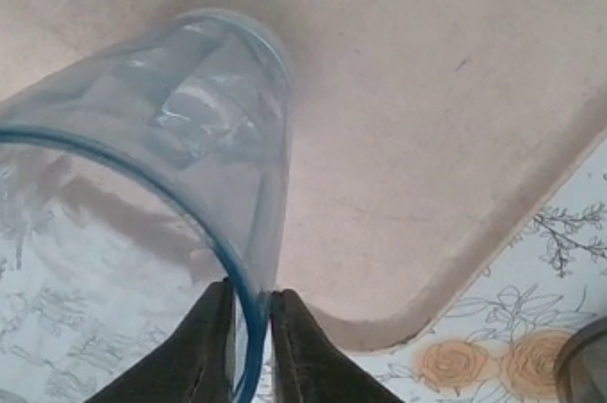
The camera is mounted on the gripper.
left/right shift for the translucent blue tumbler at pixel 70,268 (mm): left 47
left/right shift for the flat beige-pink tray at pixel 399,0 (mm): right 48
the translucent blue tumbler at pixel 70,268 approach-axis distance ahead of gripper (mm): 23
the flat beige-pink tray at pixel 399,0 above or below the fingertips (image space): above
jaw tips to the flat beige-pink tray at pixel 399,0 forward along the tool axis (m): 0.127
